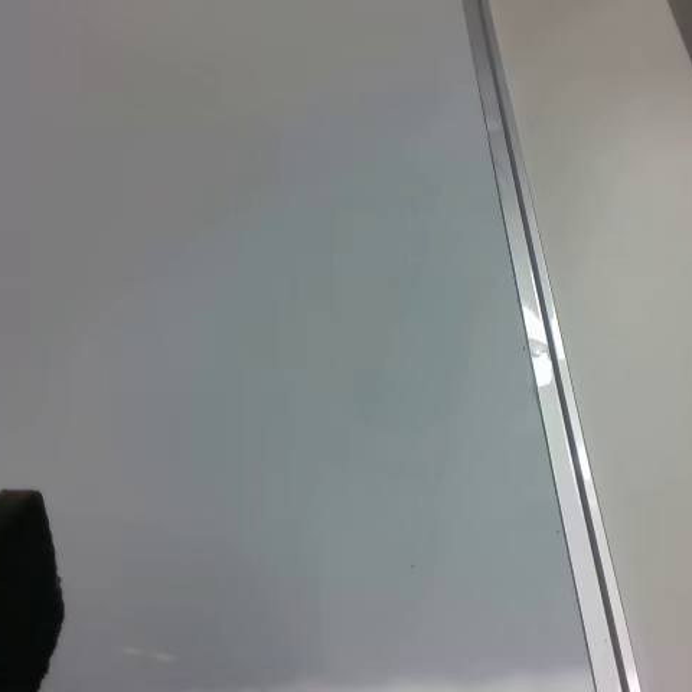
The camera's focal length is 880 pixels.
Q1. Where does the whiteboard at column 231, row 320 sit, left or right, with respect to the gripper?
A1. left

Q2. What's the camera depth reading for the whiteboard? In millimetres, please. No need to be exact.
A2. 482 mm

